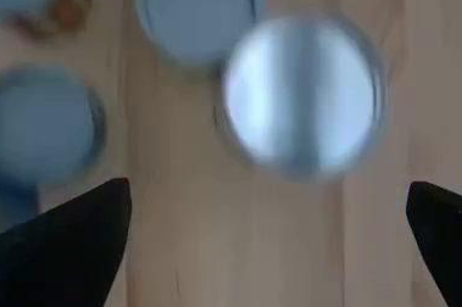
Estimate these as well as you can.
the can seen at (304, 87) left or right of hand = right
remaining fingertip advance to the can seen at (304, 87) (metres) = 0.064
